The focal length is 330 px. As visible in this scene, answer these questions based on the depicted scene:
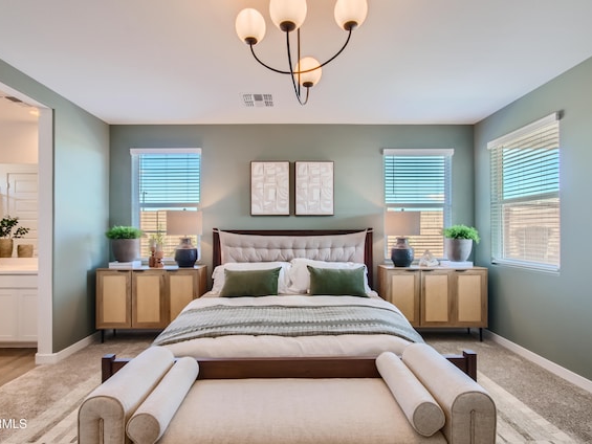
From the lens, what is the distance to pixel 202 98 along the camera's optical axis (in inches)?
139

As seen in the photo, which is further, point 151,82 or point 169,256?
point 169,256

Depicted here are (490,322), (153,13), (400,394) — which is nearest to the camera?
(400,394)

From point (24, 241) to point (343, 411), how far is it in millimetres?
4405

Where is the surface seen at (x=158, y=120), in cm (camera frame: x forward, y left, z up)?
(427, 178, 131)

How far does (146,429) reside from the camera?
1.32 m

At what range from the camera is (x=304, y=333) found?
7.25ft

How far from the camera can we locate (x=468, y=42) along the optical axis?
2502mm

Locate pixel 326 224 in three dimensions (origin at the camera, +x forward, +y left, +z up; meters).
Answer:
(4.43, -0.40, -0.03)

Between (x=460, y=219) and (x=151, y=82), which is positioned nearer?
(x=151, y=82)

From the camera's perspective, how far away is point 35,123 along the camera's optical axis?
4090mm

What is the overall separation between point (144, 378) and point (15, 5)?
7.71 feet

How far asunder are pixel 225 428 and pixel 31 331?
11.1ft

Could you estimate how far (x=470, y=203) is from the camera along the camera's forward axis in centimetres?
450

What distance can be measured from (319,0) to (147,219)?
3484 millimetres

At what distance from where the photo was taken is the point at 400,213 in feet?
13.3

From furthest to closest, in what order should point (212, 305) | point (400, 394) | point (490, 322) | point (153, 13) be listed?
point (490, 322) → point (212, 305) → point (153, 13) → point (400, 394)

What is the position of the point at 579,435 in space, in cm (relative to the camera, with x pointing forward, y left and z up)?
(216, -180, -135)

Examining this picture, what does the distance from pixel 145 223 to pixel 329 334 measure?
3.25 m

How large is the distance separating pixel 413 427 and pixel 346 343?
0.71m

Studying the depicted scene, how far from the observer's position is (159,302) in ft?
12.7

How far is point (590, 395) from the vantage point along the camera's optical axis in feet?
8.83

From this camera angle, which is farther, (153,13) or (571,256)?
(571,256)
